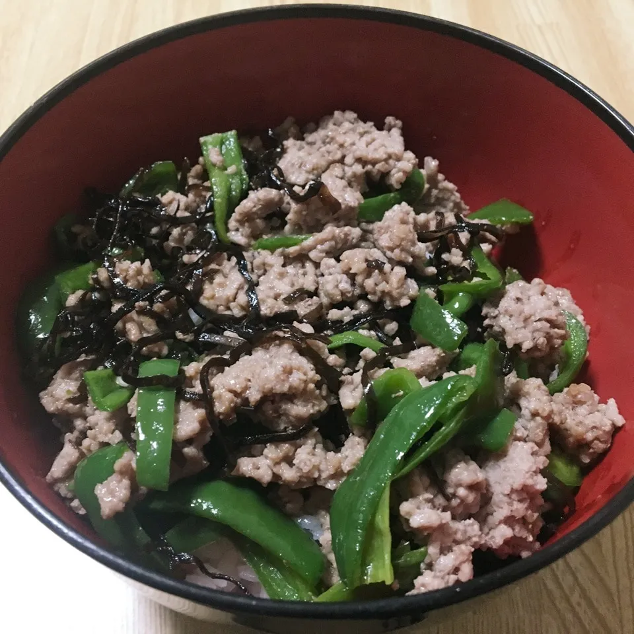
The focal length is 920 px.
need width of the stir-fried dish @ 309,370
[A] 2.0 cm
[B] 12.4 cm
[C] 6.7 cm
[D] 3.6 cm
-> B
Which is the far one, the ground pork @ 349,151 or the sliced green pepper @ 382,471?
[A] the sliced green pepper
[B] the ground pork
-> B
Actual length of the ground pork @ 349,151, please.
[A] 5.3 cm
[B] 3.0 cm
-> B
How far off is the stir-fried dish @ 309,370 from whoever took this picture?
[A] 12.0 cm
[B] 8.0 cm
[C] 18.0 cm
[D] 27.0 cm
-> C
need distance the ground pork @ 349,151 to the sliced green pepper @ 382,471
[A] 4.4 cm
[B] 8.1 cm
[C] 14.7 cm
[D] 26.9 cm
-> B
